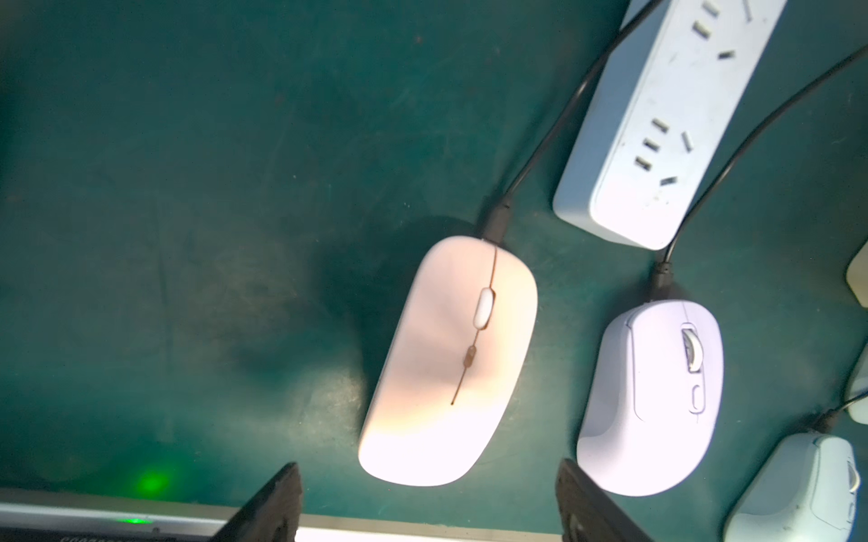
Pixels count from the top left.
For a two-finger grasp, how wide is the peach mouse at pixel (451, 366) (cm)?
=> Around 5.5 cm, I'd say.
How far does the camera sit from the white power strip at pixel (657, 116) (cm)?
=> The white power strip at pixel (657, 116) sits about 10.6 cm away.
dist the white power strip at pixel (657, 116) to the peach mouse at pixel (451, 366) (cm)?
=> ~11.2 cm
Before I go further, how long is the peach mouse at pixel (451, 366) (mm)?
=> I'd put the peach mouse at pixel (451, 366) at 105 mm.
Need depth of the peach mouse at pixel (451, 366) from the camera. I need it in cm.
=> Approximately 12.1 cm.
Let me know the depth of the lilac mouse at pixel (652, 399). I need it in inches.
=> Looks like 5.5 in.
